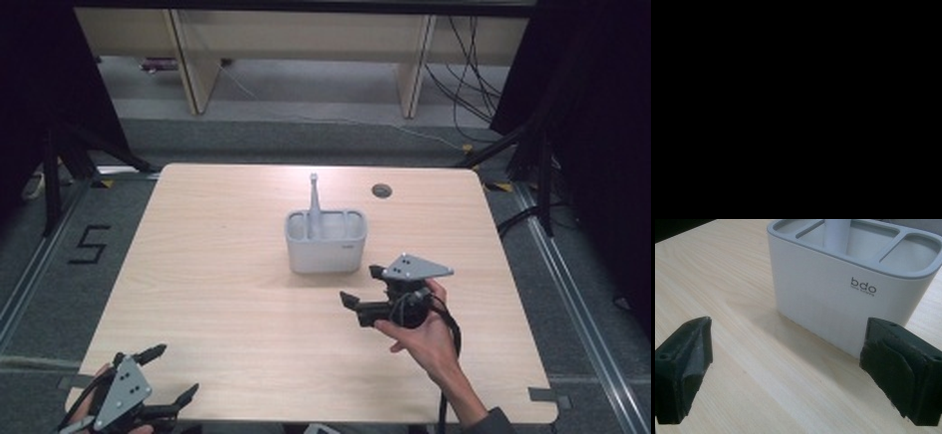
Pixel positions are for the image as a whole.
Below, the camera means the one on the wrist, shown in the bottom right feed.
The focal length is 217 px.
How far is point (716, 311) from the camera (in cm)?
30.2
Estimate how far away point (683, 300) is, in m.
0.325
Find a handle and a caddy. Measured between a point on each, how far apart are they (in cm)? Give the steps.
Handle: pixel (839, 219), depth ~ 19.7 cm
Caddy: pixel (856, 279), depth ~ 16.6 cm
Offset in the image plane ~ 6.0 cm
Depth offset = 19.7 - 16.6 = 3.1 cm
Distance = sqrt(offset in the image plane**2 + depth offset**2) = sqrt(6.0**2 + 3.1**2) = 6.8 cm
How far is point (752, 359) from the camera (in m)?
0.241
